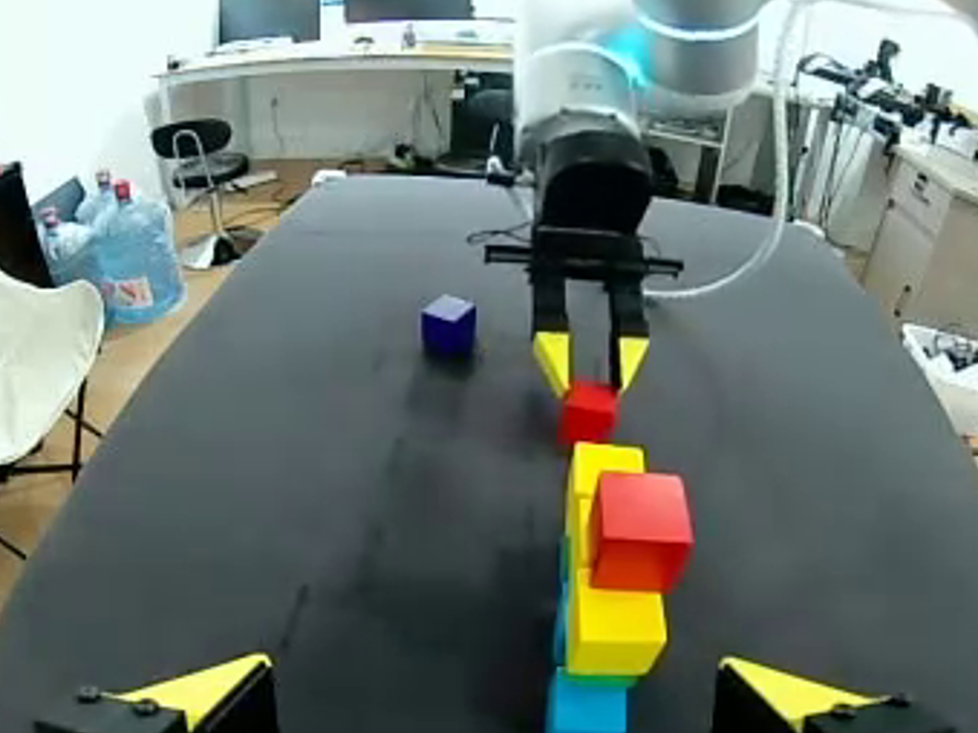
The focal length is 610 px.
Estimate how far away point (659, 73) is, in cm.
39.2
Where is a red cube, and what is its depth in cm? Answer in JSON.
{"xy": [641, 541], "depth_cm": 19.2}
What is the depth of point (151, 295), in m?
1.814
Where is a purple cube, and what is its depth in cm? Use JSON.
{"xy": [448, 318], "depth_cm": 43.9}
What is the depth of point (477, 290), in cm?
53.5
